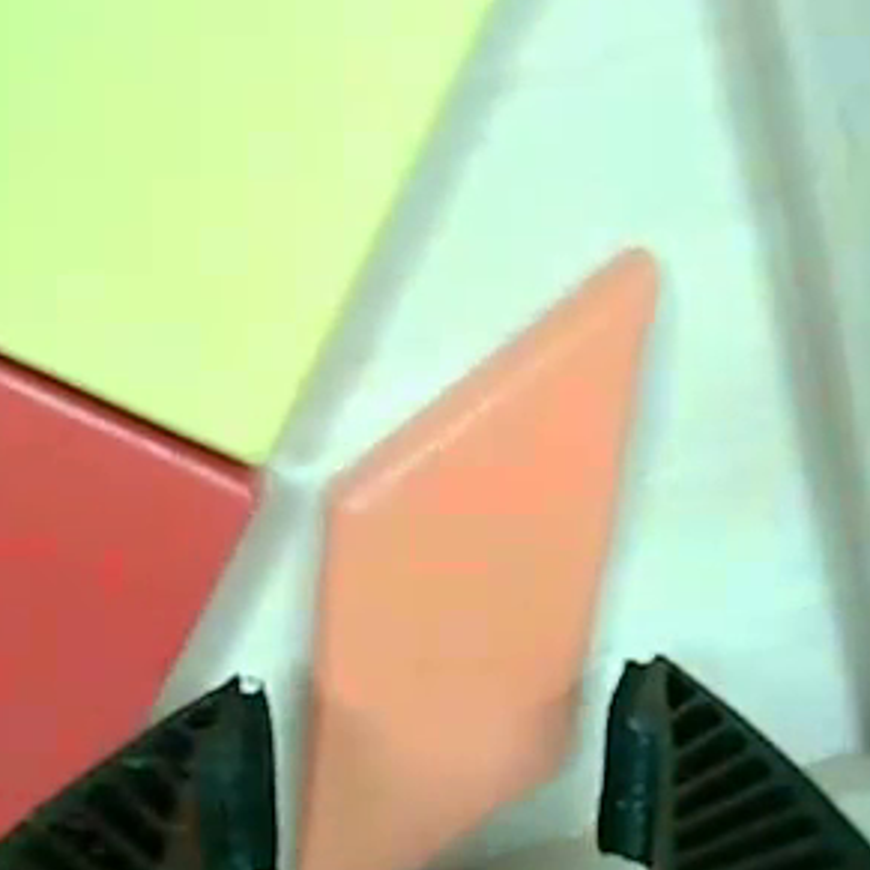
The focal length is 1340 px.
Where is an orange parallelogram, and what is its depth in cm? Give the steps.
Position in the image: (470, 566)
Opposite edges: (318, 570), (593, 624)
Apparent size = sqrt((593 - 318)**2 + (624 - 570)**2) = 280 px
Physical size ~ 2.9 cm
Distance = focal length * physical size / apparent size = 1340 * 2.9 / 280 = 13.9 cm
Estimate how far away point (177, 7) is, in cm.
11.2
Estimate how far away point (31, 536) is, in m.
0.128
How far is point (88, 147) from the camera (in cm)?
11.6
